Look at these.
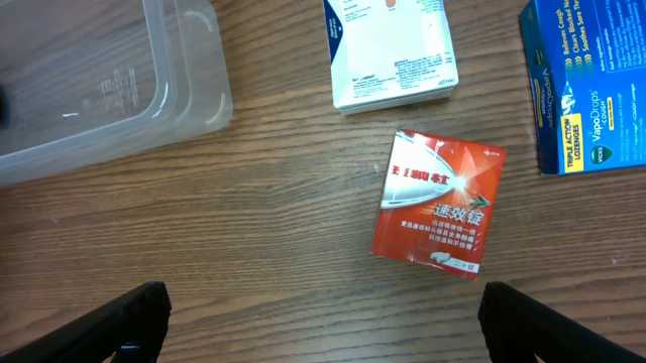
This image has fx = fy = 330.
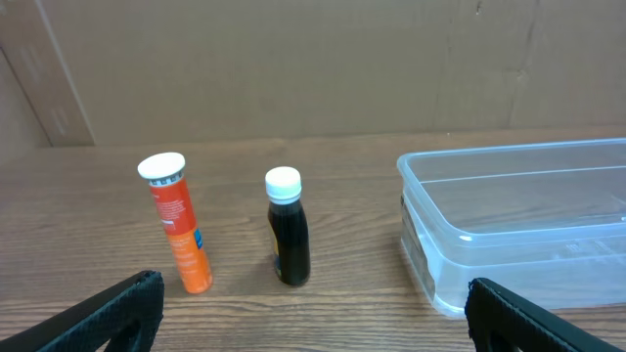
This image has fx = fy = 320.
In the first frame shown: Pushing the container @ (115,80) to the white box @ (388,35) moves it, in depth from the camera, closer
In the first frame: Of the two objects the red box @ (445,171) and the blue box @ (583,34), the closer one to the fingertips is the red box.
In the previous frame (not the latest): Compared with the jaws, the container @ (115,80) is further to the left in the image.
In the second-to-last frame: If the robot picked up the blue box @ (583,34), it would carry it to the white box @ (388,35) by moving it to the left in the frame.
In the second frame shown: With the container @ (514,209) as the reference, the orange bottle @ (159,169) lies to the left in the picture.
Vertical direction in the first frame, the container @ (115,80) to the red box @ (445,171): down.
